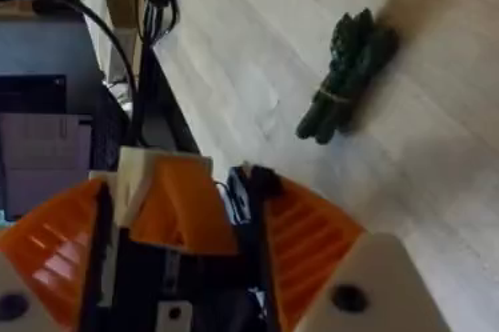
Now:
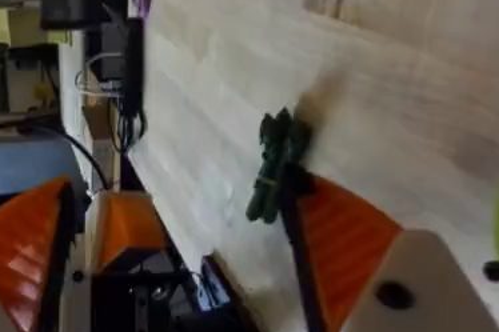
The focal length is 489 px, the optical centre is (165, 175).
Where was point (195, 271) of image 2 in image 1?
[221, 181]
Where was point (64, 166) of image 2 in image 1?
[82, 53]
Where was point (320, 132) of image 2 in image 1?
[412, 43]
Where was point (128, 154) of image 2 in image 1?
[154, 47]
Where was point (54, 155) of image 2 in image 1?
[71, 40]
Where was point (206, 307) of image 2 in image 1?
[231, 220]
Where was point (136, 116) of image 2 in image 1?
[168, 5]
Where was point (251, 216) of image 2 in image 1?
[301, 134]
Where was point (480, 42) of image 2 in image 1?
out of view
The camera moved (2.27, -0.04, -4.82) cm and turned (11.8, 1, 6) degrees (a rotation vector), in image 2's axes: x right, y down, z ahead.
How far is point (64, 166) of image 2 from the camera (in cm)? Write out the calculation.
Match in image 1: (82, 53)
Lens distortion: small
Without the rotation = (82, 53) rotated by (-11.8, -1, -6) degrees = (69, 165)
Parallax in x = 69 − 64 = 5 px, too small to triangulate
Depth by eye ≈ 316.9 cm
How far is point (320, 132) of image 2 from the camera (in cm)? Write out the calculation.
Match in image 1: (412, 43)
Lens distortion: small
Without the rotation = (412, 43) rotated by (-11.8, -1, -6) degrees = (383, 124)
Parallax in x = 383 − 320 = 63 px
Pixels from centre = 383 − 165 = 218 px
Depth = (focal length × move right − pixels from centre × move ahead) ÷ parallax = (489 × 2.27 − 218 × (-4.82)) ÷ 63 = (1110.03 − (-1050.76)) ÷ 63 = 2160.79 ÷ 63 = 34.3 cm
